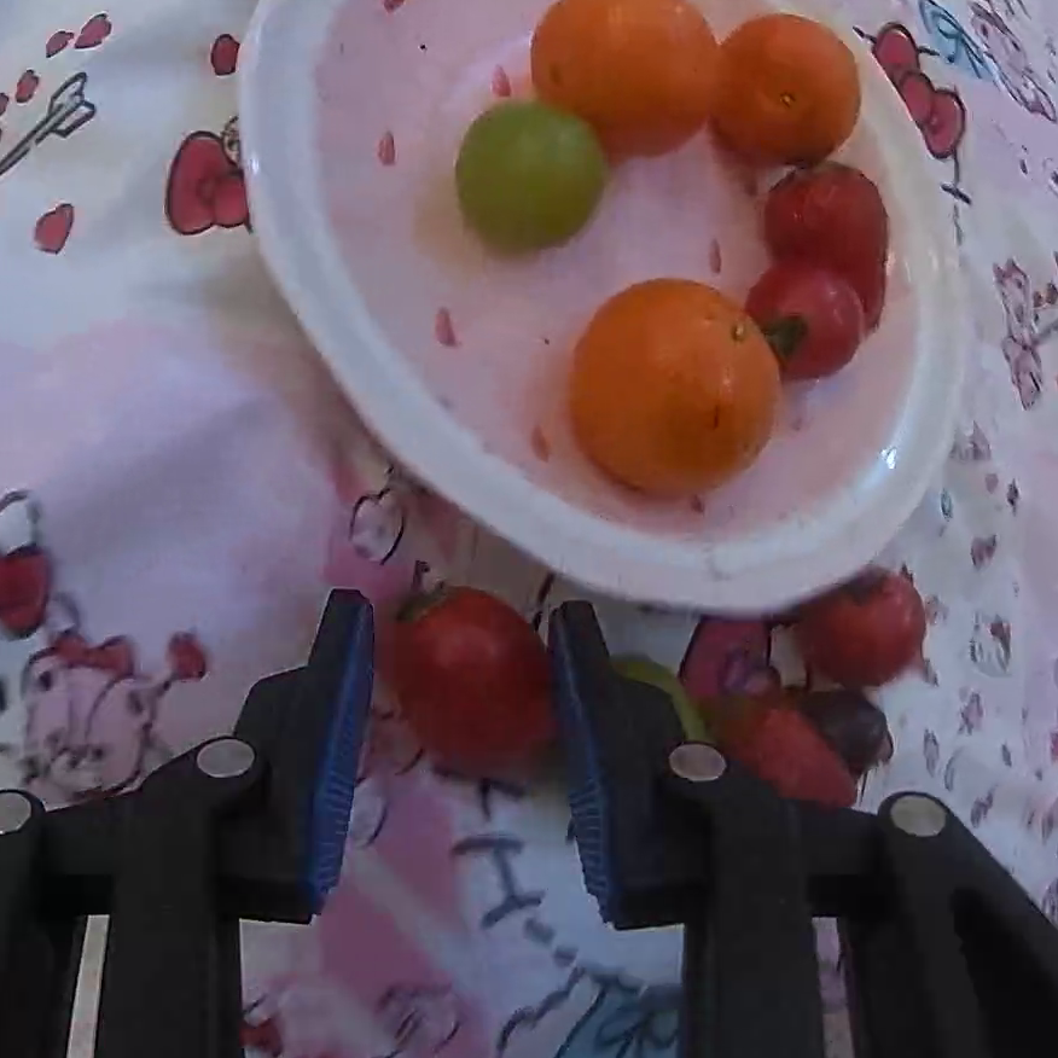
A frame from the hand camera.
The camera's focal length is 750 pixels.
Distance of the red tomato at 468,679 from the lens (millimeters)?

approximately 113mm

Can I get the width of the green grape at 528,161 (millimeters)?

approximately 31mm

